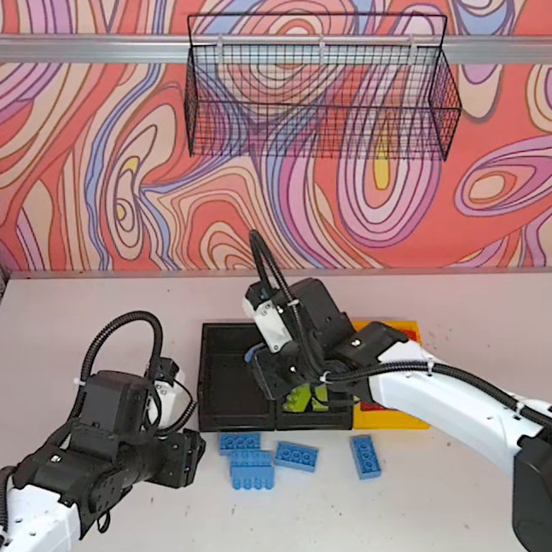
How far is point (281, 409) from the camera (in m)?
0.986
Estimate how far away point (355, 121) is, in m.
1.054
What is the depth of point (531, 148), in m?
1.076
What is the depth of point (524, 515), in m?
0.546
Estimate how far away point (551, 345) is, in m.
1.138
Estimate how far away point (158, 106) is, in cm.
101.8
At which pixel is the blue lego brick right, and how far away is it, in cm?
(368, 465), 95.6 cm
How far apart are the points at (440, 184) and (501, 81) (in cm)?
20.4
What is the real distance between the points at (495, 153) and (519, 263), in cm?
28.3
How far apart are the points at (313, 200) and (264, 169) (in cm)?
11.2
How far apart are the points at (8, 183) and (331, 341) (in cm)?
73.0
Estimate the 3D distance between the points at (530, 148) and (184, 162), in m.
0.599
